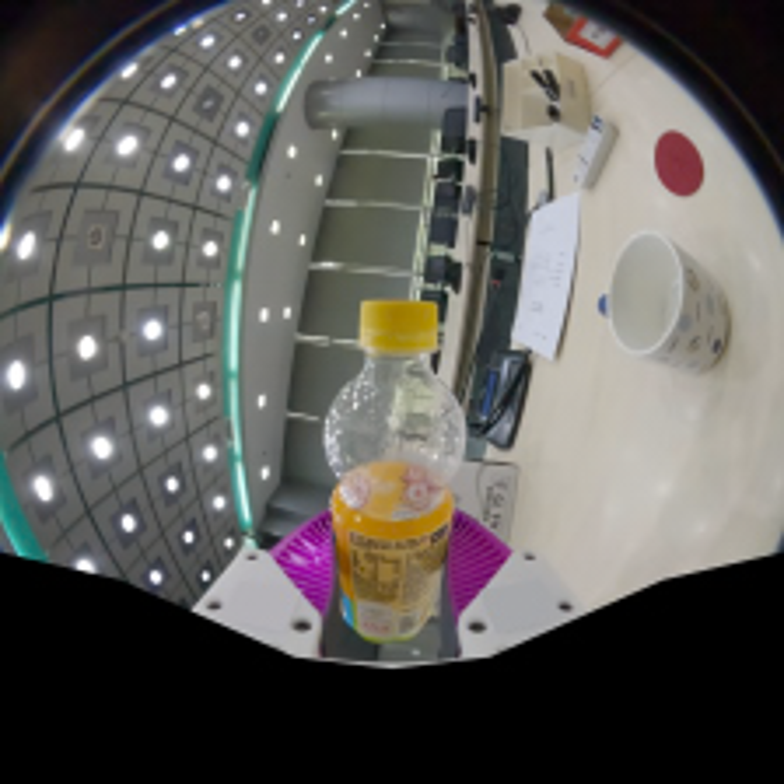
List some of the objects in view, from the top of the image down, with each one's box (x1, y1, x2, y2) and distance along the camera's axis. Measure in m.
- black office chair: [434, 158, 466, 182], 4.523 m
- black office chair: [434, 182, 462, 214], 4.408 m
- black electronic device: [458, 186, 476, 214], 1.596 m
- white paper sheet: [511, 192, 581, 360], 0.452 m
- black office chair: [427, 214, 458, 248], 4.323 m
- black office chair: [424, 256, 462, 294], 4.679 m
- black electronic device: [483, 350, 532, 448], 0.586 m

